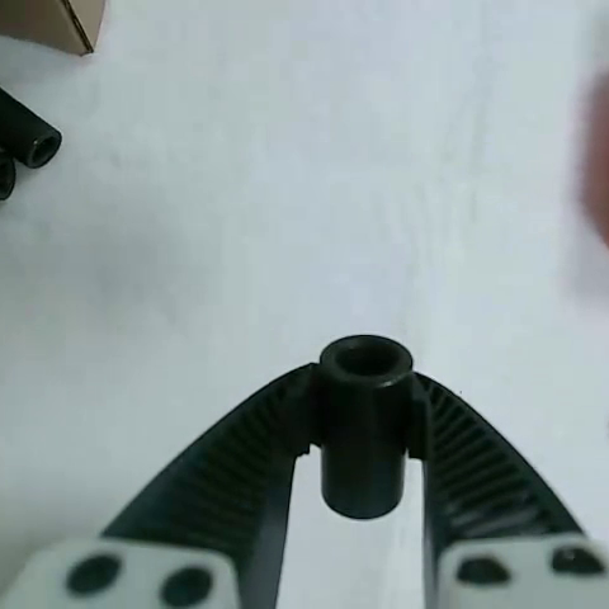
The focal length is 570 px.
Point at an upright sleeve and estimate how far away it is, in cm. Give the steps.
Location: (366, 432)
Edges: (363, 335), (363, 519)
Span in pixels = 519 − 335 = 184 px
Real span ≈ 4.3 cm
Depth = focal length × real span ÷ span in pixels = 570 × 4.3 ÷ 184 = 13.3 cm
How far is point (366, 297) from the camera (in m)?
0.241
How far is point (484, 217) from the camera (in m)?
0.255
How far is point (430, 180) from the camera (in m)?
0.252
